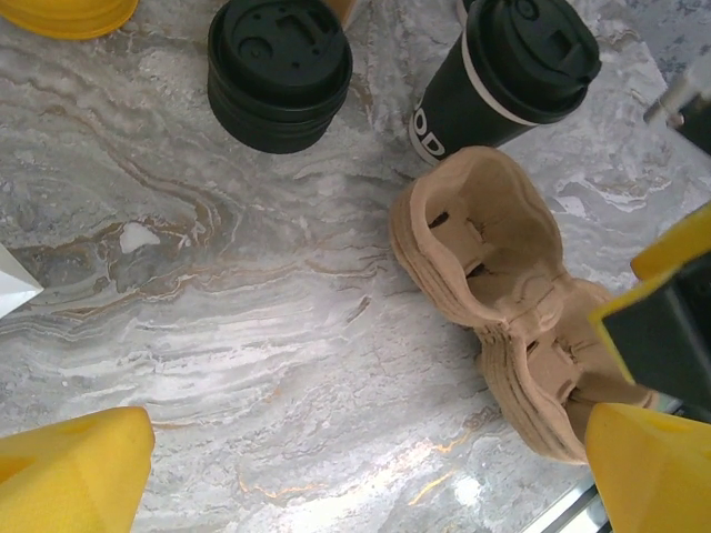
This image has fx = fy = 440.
The black paper coffee cup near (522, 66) remains still. In the picture, must the brown pulp cup carrier travel down or up to get to it?
Up.
gripper needs to line up with the brown pulp cup carrier. which way should it move sideways, left or right?
Right.
If we want the gripper closer to the black paper coffee cup, do we nudge it right or left?
Right.
